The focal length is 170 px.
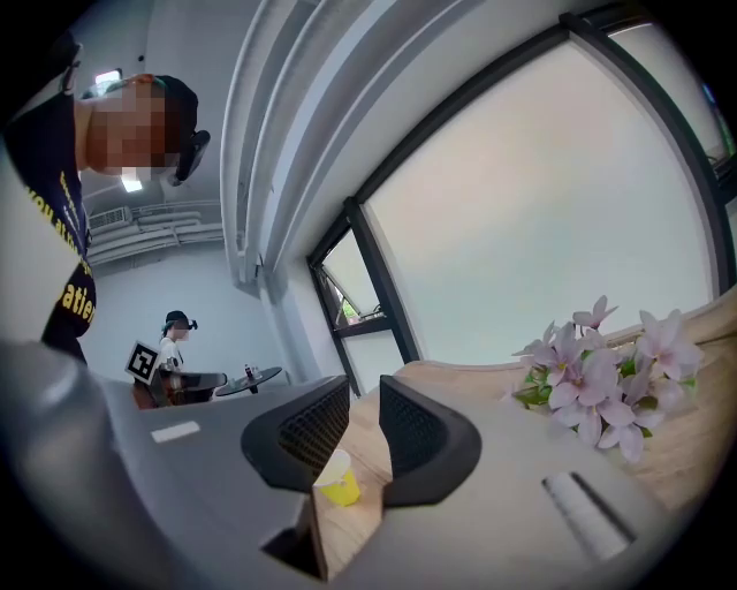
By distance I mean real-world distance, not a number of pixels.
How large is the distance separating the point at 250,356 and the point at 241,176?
2.437m

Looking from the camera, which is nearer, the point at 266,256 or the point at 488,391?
the point at 488,391

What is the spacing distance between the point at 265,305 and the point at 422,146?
2.296 meters

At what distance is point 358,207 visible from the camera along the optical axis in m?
1.148

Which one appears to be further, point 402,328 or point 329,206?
point 329,206

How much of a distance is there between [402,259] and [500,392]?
2.805 ft

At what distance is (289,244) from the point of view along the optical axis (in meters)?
1.462

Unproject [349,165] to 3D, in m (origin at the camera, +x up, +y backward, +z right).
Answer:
(0.698, -0.834, -0.101)

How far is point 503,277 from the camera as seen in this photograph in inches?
25.32

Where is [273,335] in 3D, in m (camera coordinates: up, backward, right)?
(-0.558, -2.061, -1.216)

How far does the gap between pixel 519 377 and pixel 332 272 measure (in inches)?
69.90

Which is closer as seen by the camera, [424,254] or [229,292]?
[424,254]

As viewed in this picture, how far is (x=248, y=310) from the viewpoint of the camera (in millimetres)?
2218

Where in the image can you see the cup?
(336, 478)

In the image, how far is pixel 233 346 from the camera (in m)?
1.966

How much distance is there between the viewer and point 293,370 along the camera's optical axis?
6.743ft

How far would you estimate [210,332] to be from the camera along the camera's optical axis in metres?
1.833

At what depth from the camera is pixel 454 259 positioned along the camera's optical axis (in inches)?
31.46
